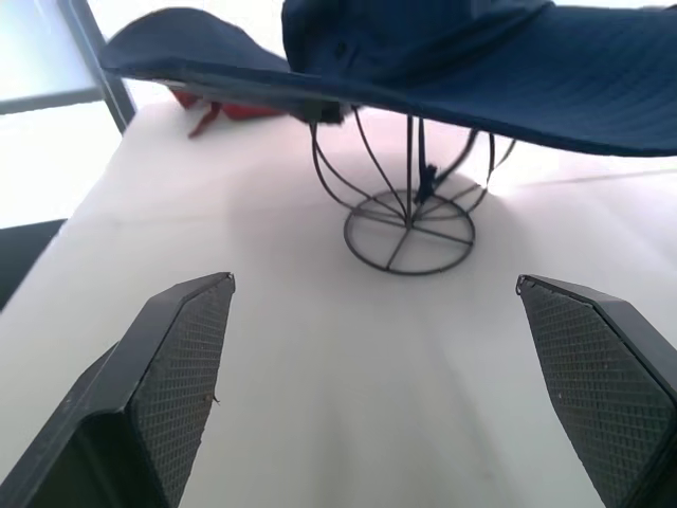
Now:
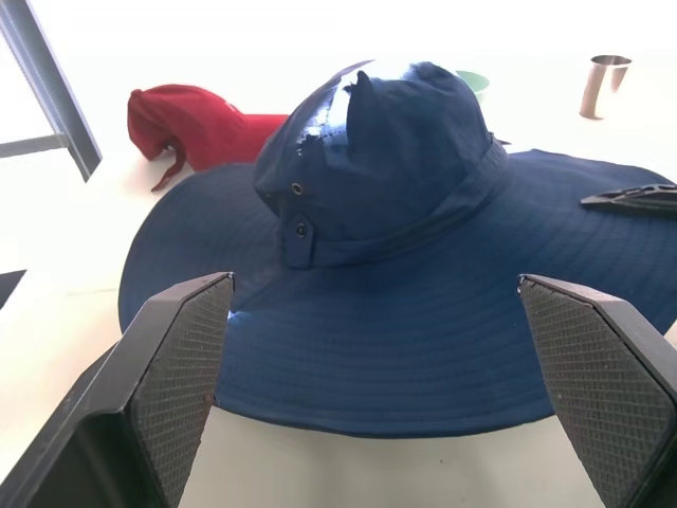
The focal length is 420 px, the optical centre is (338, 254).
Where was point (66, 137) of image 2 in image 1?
[105, 89]
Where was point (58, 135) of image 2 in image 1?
[99, 88]
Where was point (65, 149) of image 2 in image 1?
[103, 102]
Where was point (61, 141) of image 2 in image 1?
[100, 93]
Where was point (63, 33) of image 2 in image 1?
out of view
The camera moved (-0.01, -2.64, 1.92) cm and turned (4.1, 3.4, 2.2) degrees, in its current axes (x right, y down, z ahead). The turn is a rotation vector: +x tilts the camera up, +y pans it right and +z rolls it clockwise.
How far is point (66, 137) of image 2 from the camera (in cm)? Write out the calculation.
Same point in image 1: (105, 89)
Lens distortion: small
With the camera's turn undone = (105, 89) rotated by (-4.1, -3.4, -2.2) degrees = (72, 127)
Parallax in y = 127 - 137 = -10 px
Pixels from centre = 127 - 254 = -127 px
Depth = (focal length × move down - pixels from centre × move ahead) / parallax = (420 × (-2.64) - (-127) × 1.92) / (-10) = (-1108.8 - (-243.84)) / (-10) = -864.96 / (-10) = 86.5 cm
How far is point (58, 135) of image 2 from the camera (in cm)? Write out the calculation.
Same point in image 1: (99, 88)
Lens distortion: small
With the camera's turn undone = (99, 88) rotated by (-4.1, -3.4, -2.2) degrees = (66, 126)
Parallax in y = 126 - 135 = -9 px, too small to triangulate
Depth by eye ≈ 84.5 cm
